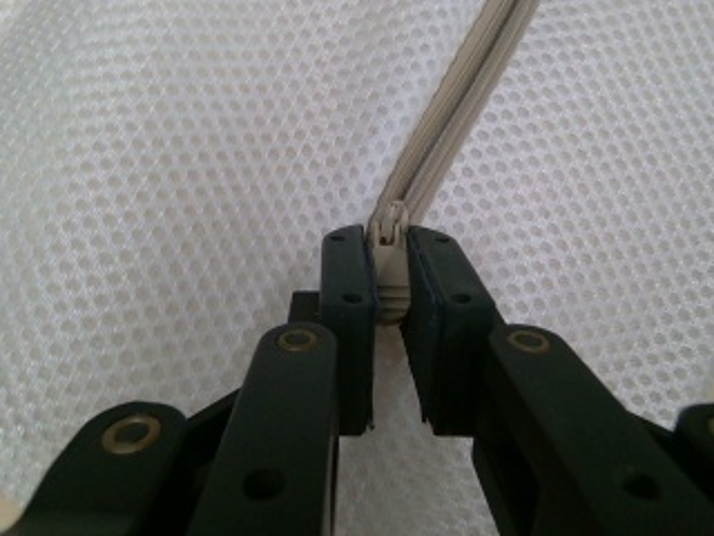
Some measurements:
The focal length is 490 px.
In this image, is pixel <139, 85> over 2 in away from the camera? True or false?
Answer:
True
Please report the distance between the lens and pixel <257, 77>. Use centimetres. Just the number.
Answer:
12.5
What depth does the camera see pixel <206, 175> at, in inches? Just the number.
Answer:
4.5
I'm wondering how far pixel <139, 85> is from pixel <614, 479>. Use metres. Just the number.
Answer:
0.128
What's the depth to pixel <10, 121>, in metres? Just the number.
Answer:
0.119
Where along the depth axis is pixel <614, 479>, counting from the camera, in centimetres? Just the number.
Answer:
4.7
